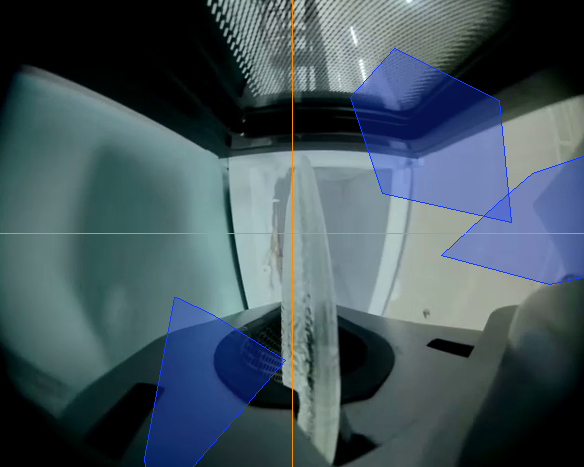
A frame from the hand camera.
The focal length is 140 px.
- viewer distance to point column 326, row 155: 0.148 m.
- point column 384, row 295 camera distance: 0.186 m.
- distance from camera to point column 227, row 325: 0.069 m.
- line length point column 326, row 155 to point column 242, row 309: 0.263 m.
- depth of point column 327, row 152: 0.146 m.
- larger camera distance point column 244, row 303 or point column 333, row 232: Point column 333, row 232.
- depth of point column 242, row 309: 0.221 m.
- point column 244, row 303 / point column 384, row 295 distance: 0.233 m.
